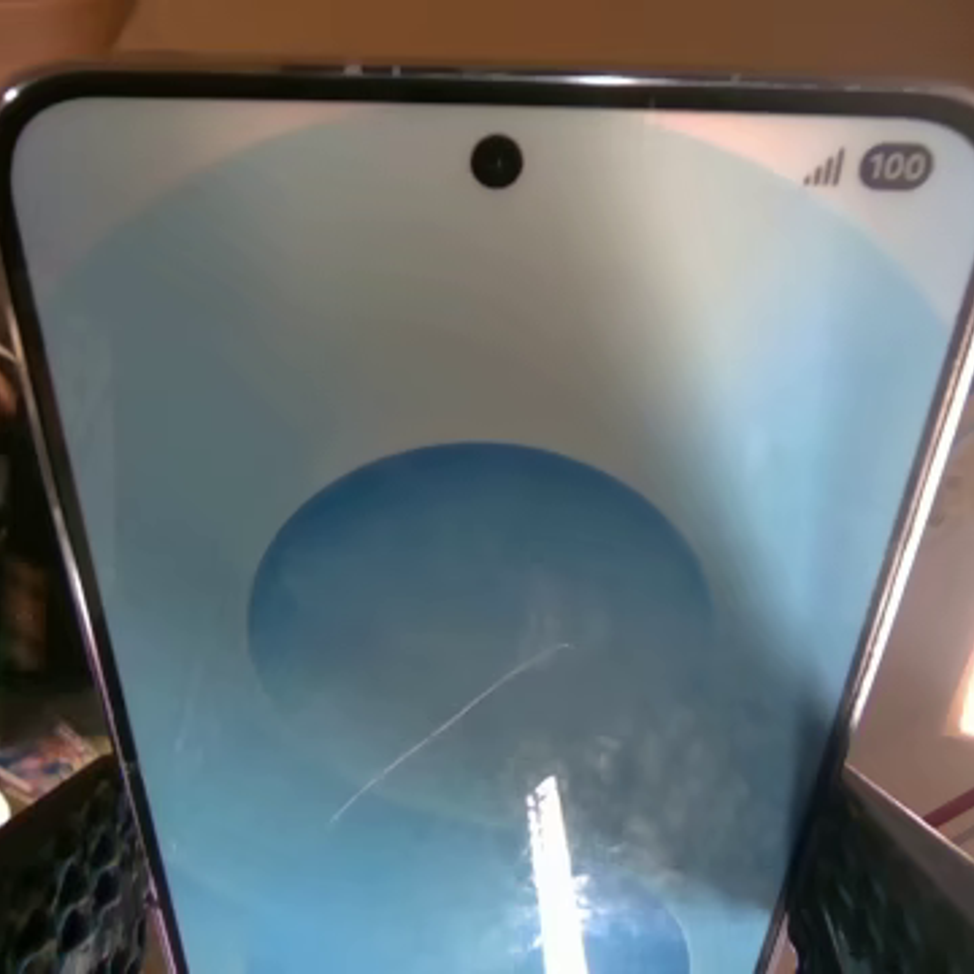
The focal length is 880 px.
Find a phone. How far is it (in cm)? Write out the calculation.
Location: (499, 342)
Opposite edges: (58, 520), (921, 520)
Size in pixels = 921 - 58 = 863 px
Real size ≈ 7.0 cm
Depth = focal length · real size / size in pixels = 880 · 7.0 / 863 = 7.1 cm
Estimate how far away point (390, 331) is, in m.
0.065
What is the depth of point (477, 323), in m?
0.064
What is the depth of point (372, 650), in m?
0.078
